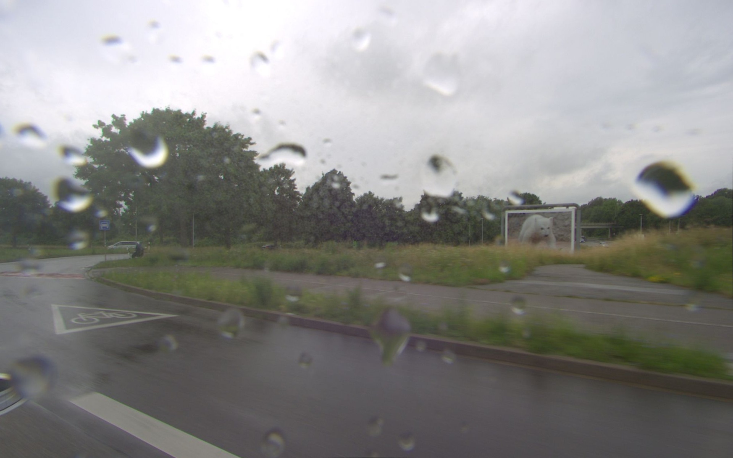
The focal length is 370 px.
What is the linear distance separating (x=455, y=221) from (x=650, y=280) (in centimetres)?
5433

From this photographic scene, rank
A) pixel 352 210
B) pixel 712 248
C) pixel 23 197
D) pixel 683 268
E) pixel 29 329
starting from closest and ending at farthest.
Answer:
pixel 29 329 < pixel 683 268 < pixel 712 248 < pixel 352 210 < pixel 23 197

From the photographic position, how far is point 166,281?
1140 cm

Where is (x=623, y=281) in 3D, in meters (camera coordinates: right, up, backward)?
(7.76, -1.33, -11.34)

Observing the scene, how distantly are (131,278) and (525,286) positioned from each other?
12885 mm

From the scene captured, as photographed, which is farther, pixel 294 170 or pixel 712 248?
pixel 294 170

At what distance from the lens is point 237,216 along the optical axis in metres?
37.3

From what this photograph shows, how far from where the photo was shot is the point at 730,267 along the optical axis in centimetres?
1087

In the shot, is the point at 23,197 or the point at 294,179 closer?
the point at 294,179

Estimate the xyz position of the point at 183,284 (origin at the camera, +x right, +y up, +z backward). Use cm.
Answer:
(-524, -134, -1073)

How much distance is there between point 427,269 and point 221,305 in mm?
7004

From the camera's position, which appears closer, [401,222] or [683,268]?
[683,268]

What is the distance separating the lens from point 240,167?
3302 centimetres

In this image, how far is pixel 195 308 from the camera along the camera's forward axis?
8.47 meters

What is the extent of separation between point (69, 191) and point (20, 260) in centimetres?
4847

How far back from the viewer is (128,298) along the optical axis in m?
10.0

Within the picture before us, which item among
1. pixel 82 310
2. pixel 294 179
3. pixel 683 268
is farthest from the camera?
pixel 294 179

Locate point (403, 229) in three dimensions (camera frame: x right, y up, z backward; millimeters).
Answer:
(6133, 1000, -62851)

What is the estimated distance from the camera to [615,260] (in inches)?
586

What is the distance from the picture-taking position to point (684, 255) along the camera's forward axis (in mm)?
11833

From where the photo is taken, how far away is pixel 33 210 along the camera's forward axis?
215 feet

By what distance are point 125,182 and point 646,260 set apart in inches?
1252

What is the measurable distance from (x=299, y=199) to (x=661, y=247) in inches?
1786
